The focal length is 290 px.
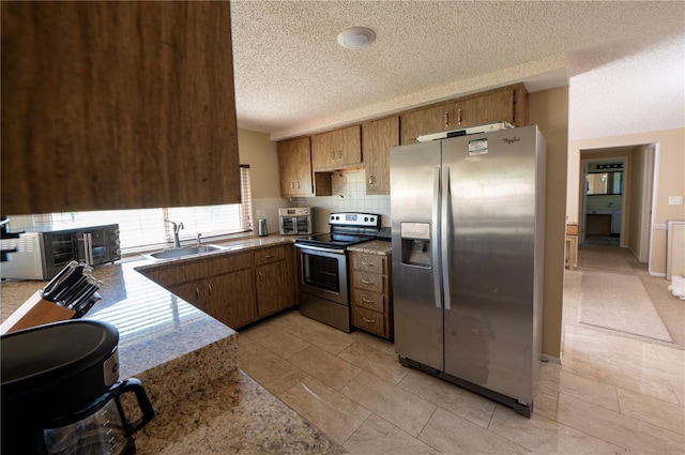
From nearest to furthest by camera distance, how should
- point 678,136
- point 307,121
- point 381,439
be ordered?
point 381,439
point 307,121
point 678,136

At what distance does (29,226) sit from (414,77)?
3.10 metres

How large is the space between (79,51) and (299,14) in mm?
1394

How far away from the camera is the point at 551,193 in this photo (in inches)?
88.7

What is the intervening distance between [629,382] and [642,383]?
76mm

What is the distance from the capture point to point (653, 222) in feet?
14.8

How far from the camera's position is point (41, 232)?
185 centimetres

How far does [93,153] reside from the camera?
1.04ft

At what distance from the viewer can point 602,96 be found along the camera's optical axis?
276 centimetres

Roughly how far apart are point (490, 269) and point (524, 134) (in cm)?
83

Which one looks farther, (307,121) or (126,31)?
(307,121)

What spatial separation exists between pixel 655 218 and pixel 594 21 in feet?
15.2

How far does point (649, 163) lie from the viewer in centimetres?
496

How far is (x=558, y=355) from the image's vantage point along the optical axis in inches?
93.1

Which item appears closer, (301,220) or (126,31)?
(126,31)

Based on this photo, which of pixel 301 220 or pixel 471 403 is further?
pixel 301 220

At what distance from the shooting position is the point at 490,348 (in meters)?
1.94

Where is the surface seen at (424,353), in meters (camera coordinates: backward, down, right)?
(-2.25, 0.97, 0.63)

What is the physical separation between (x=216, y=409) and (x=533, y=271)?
1.78 metres

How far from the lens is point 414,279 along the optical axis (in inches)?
87.5

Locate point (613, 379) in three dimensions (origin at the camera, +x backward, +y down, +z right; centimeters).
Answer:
(-214, 111, 198)

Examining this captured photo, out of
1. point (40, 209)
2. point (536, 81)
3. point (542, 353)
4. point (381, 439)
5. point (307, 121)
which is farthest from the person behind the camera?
point (307, 121)

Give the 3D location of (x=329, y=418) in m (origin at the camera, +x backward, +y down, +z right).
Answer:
(-1.90, 1.23, -0.09)
